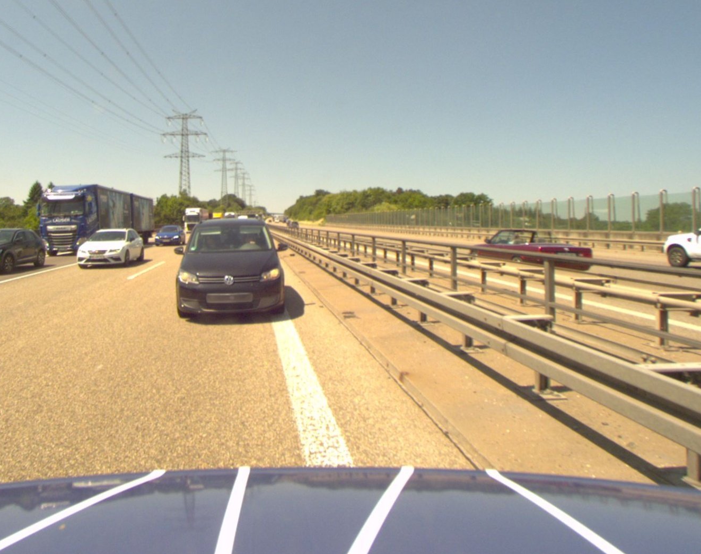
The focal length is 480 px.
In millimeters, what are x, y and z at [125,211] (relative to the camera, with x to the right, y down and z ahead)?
(-15485, -4317, 30199)

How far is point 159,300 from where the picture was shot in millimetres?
9981

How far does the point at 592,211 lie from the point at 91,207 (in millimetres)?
33435

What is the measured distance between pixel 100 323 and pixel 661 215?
32.8m

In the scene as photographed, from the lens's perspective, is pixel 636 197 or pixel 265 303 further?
pixel 636 197

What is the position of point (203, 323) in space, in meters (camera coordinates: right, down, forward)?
(-2.50, 0.78, 7.81)

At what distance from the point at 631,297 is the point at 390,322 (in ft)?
9.79

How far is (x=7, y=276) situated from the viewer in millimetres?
13931

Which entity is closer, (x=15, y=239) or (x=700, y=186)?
(x=15, y=239)

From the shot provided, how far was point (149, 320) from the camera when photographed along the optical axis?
7.96 meters

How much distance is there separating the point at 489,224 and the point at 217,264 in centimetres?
4701

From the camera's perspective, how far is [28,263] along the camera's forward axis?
15312 millimetres

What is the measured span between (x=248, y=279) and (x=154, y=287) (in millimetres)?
5759

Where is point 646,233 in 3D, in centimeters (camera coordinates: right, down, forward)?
(1688, -284, 3344)

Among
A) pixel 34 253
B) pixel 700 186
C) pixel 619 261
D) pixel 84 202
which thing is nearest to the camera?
pixel 619 261

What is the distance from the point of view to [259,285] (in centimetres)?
757

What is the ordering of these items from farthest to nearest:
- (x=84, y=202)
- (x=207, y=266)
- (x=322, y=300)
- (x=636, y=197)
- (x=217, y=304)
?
(x=636, y=197) > (x=84, y=202) > (x=322, y=300) > (x=207, y=266) > (x=217, y=304)

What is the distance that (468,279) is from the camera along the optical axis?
46.3ft

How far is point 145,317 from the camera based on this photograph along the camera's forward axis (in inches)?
320

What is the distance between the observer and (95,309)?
8.91m

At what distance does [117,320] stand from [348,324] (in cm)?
400

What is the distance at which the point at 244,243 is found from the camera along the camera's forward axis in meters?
8.86
